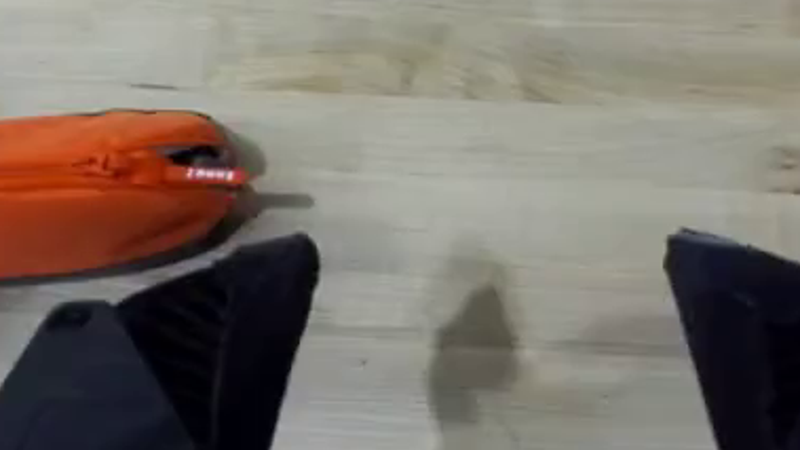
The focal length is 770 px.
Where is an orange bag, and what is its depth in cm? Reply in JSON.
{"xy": [39, 197], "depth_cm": 34.8}
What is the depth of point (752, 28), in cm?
43.6
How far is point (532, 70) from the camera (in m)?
0.438
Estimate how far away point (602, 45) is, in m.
0.439
